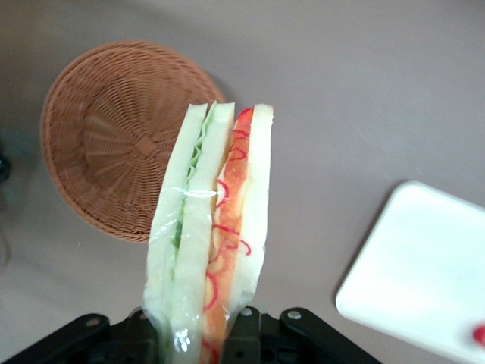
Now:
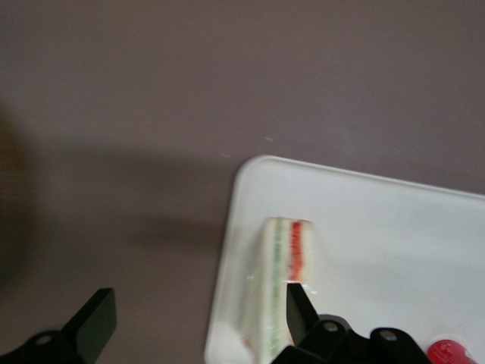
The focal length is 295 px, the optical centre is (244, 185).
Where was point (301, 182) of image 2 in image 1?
[433, 203]
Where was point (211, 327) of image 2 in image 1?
[344, 282]
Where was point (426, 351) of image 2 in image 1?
[478, 327]
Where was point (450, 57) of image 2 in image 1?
out of view
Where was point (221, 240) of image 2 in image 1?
[367, 229]
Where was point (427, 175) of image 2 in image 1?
out of view
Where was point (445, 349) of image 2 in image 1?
out of view
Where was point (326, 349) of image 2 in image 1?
on the gripper
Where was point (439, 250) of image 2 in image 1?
out of view
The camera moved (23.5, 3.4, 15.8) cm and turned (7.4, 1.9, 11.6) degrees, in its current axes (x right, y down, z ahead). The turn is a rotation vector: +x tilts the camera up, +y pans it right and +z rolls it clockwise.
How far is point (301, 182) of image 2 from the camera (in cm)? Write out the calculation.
Match in image 1: (433, 203)
Lens distortion: small
With the camera's turn undone = (433, 203) rotated by (-7.4, -1.9, -11.6) degrees = (425, 203)
Shift in x = 425 − 301 = 124 px
Pixels from centre = 425 − 244 = 181 px
Depth = (focal length × move right − pixels from centre × move ahead) / shift = (295 × 23.5 − 181 × 15.8) / 124 = (6932.5 − 2859.8) / 124 = 4072.7 / 124 = 32.8 cm
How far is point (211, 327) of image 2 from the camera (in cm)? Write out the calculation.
Match in image 1: (344, 282)
Lens distortion: small
With the camera's turn undone = (344, 282) rotated by (-7.4, -1.9, -11.6) degrees = (360, 302)
Shift in x = 360 − 211 = 149 px
Pixels from centre = 360 − 244 = 116 px
Depth = (focal length × move right − pixels from centre × move ahead) / shift = (295 × 23.5 − 116 × 15.8) / 149 = (6932.5 − 1832.8) / 149 = 5099.7 / 149 = 34.2 cm
